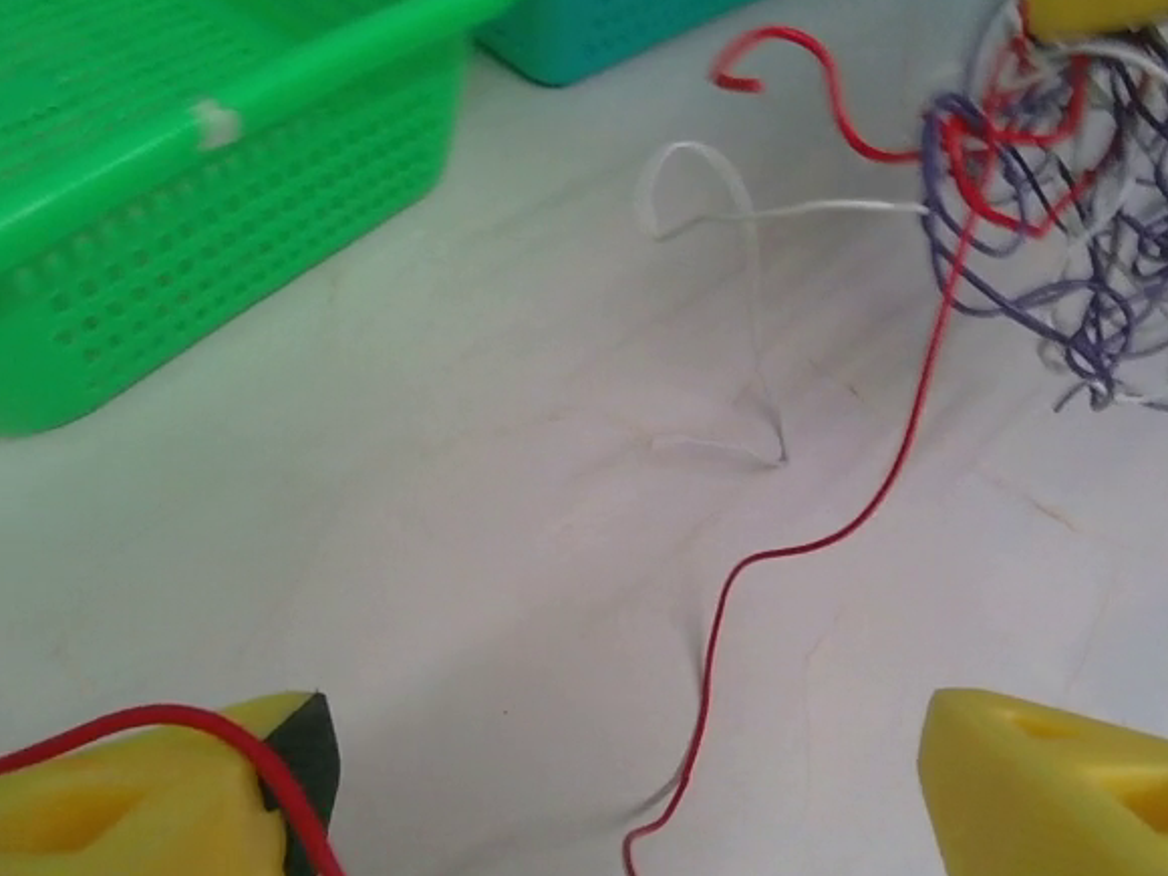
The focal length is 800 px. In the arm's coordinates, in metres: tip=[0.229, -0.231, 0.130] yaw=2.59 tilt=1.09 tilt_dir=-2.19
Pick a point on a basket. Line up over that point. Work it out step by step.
Basket: at (194, 123)
Where the gripper would land: (564, 872)
Gap right in the image ~ -0.092 m
Gap up in the image ~ 0.131 m
Image right, in the arm's axes = (cos(yaw), sin(yaw)) = (cos(2.59), sin(2.59)) = (-0.852, 0.524)
Image up, in the arm's axes = (-sin(yaw), cos(yaw)) = (-0.524, -0.852)
Move = gap right * image right + gap up * image up = -0.092 * (-0.852, 0.524) + 0.131 * (-0.524, -0.852) = (0.010, -0.160) m
New position = tip + move = (0.229, -0.231) + (0.010, -0.160) = (0.239, -0.391) m
Distance to move = sqrt(0.010**2 + (-0.160)**2) = 0.160 m
Lined up before moving (within 0.02 m)? 0.160 >= 0.02, so no
